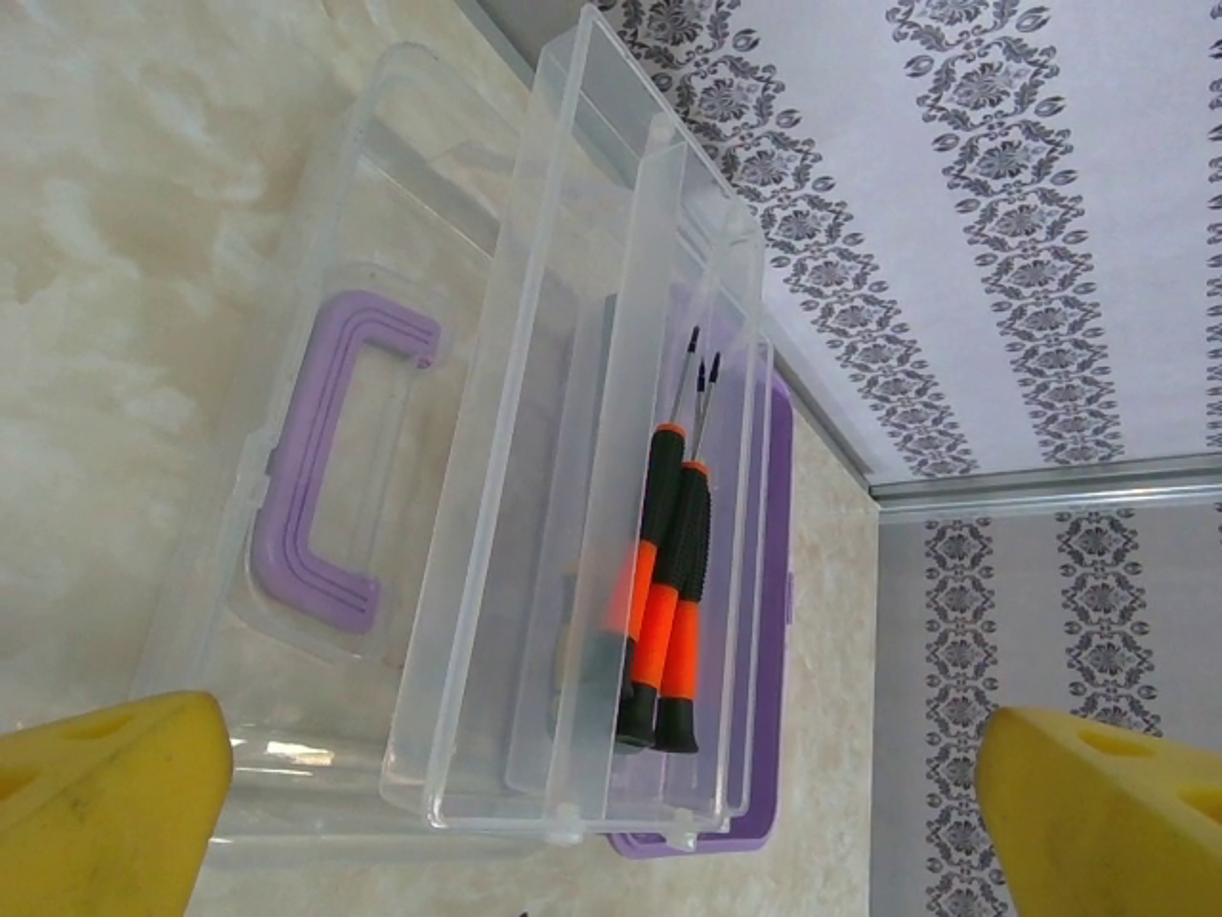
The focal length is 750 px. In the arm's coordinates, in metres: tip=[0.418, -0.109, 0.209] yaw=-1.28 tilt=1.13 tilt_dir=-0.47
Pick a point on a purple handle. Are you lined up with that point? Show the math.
Purple handle: at (333, 593)
Spot straight below the gripper: (14, 690)
Offset right in the image ~ 0.090 m
Offset up in the image ~ 0.033 m
Image right, in the arm's axes = (cos(yaw), sin(yaw)) = (cos(-1.28), sin(-1.28)) = (0.287, -0.958)
Image up, in the arm's axes = (-sin(yaw), cos(yaw)) = (0.958, 0.287)
Move = offset right * image right + offset up * image up = 0.090 * (0.287, -0.958) + 0.033 * (0.958, 0.287) = (0.057, -0.077) m
Target = tip + move = (0.418, -0.109) + (0.057, -0.077) = (0.475, -0.186) m
Length of the move = sqrt(0.057**2 + (-0.077)**2) = 0.096 m
Lined up (within 0.02 m)? 0.096 >= 0.02, so no
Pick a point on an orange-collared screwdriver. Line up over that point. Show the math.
Orange-collared screwdriver: at (669, 444)
Spot straight below the gripper: (14, 690)
Offset right in the image ~ 0.134 m
Offset up in the image ~ 0.082 m
Image right, in the arm's axes = (cos(yaw), sin(yaw)) = (cos(-1.28), sin(-1.28)) = (0.287, -0.958)
Image up, in the arm's axes = (-sin(yaw), cos(yaw)) = (0.958, 0.287)
Move = offset right * image right + offset up * image up = 0.134 * (0.287, -0.958) + 0.082 * (0.958, 0.287) = (0.117, -0.105) m
Target = tip + move = (0.418, -0.109) + (0.117, -0.105) = (0.535, -0.214) m
Length of the move = sqrt(0.117**2 + (-0.105)**2) = 0.157 m
Lined up before the move (within 0.02 m)? 0.157 >= 0.02, so no
